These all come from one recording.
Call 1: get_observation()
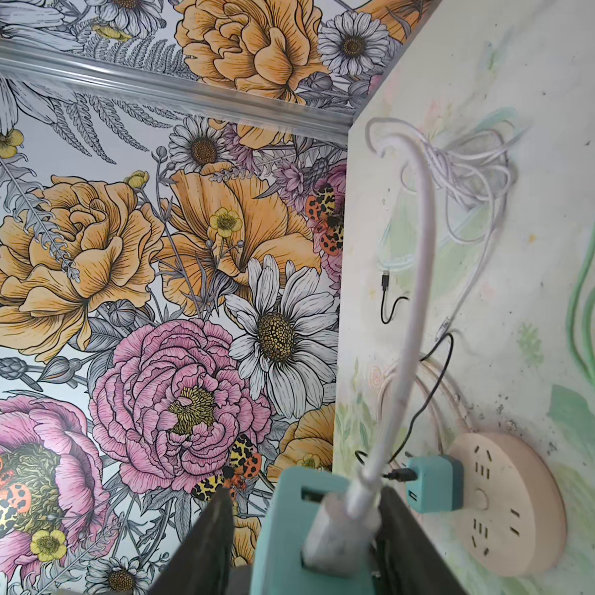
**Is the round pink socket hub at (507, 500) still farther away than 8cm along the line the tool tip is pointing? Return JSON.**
{"result": true}

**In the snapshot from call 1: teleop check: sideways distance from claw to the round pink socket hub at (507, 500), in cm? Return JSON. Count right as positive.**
{"right_cm": 16.0}

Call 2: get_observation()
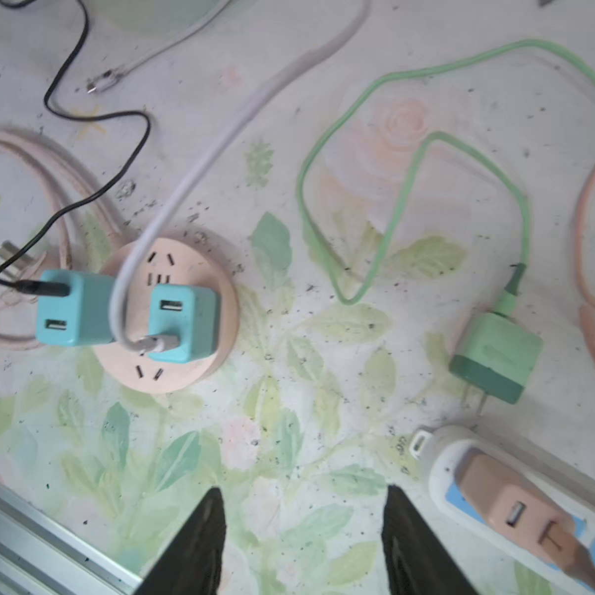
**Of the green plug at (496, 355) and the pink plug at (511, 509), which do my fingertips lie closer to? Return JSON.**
{"result": "pink plug"}

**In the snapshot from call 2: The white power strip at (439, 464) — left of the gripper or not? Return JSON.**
{"result": false}

